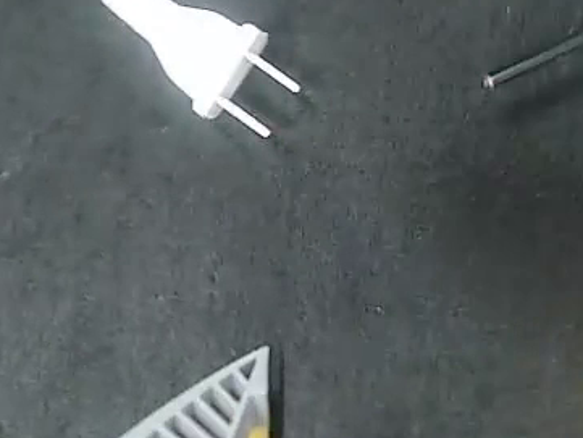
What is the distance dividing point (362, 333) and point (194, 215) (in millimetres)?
53

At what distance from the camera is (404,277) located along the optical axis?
0.18 meters

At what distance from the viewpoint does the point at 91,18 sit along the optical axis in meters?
0.19

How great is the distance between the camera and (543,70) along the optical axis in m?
0.18

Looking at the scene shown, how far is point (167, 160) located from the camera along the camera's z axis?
0.19 meters

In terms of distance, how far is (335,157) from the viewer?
0.602 ft

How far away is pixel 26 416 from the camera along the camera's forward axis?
0.20 metres

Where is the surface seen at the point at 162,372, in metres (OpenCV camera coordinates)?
(-0.034, 0.041, 0.194)

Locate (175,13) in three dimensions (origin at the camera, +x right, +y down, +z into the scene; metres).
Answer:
(-0.027, -0.048, 0.175)

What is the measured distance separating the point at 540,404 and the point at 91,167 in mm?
130

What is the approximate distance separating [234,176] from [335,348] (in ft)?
0.17

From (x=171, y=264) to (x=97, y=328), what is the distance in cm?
2.7

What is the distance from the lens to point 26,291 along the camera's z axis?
195 mm

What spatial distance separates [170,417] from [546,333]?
0.370 ft

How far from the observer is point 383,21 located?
0.18 m

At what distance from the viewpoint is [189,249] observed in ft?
0.62

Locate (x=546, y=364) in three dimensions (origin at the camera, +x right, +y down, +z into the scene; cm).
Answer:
(6.5, 3.7, 18.5)

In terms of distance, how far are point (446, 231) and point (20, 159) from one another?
11.0cm
